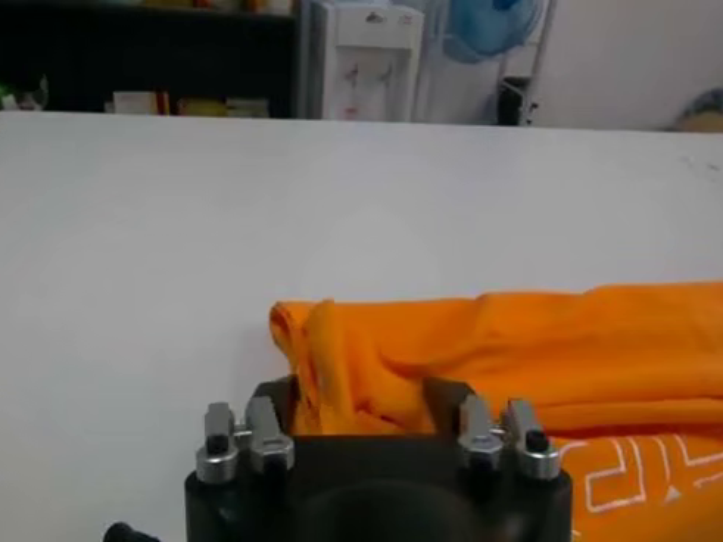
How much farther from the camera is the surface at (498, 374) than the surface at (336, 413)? about 0.048 m
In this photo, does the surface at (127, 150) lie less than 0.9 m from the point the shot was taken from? yes
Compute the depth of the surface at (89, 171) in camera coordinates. about 0.427 m
